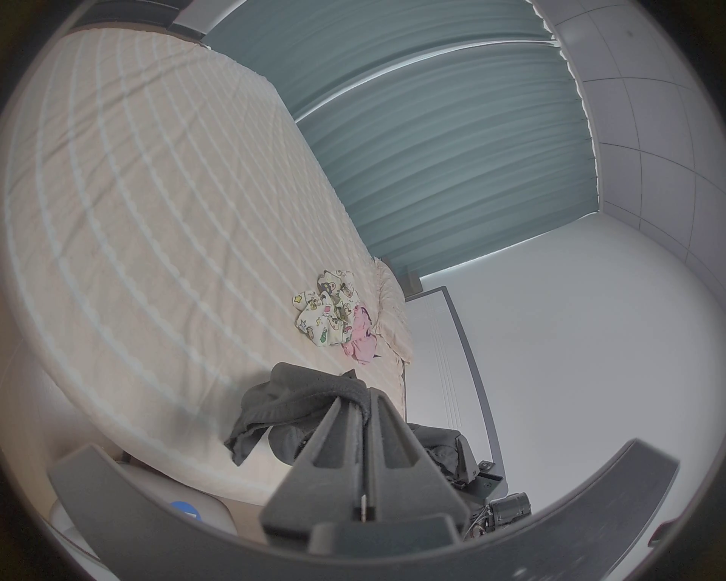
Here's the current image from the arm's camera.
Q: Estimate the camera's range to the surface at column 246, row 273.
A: ~0.41 m
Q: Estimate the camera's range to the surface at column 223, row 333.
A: ~0.32 m
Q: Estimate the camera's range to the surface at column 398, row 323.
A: ~1.13 m
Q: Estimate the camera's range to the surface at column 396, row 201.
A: ~1.57 m
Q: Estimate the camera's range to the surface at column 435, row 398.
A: ~0.94 m
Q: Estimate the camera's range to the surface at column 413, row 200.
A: ~1.54 m
